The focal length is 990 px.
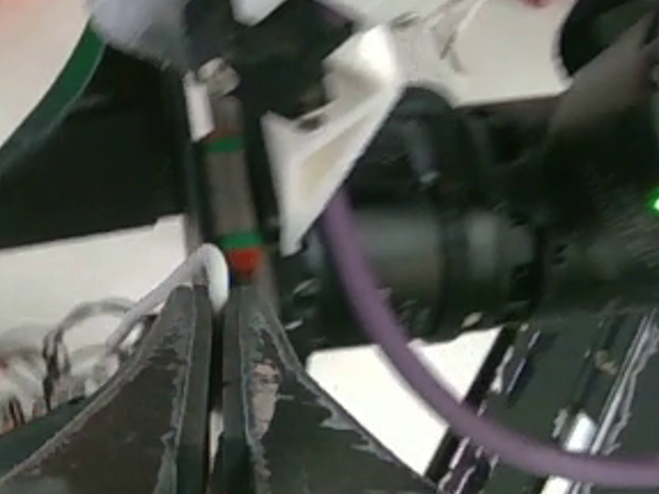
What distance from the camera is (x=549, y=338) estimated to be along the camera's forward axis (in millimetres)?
537

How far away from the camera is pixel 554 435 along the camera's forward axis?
52.6cm

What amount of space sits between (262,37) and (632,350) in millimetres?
441

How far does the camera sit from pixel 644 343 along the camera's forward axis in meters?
0.550

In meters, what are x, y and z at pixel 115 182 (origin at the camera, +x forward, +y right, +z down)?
(0.278, -0.061, -0.018)

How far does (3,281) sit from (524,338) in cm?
26.6

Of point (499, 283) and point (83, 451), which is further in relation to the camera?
point (499, 283)

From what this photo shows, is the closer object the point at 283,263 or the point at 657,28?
the point at 657,28

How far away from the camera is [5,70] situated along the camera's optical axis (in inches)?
18.88

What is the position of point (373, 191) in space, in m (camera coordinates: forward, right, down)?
(0.223, 0.009, -0.013)

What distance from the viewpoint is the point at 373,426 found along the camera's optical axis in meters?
0.497

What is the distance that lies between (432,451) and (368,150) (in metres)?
0.306

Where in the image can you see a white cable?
(212, 267)

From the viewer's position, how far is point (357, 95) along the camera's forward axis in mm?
169

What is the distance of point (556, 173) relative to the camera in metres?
0.216

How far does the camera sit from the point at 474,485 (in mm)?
506

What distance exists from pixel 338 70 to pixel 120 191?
0.447 feet
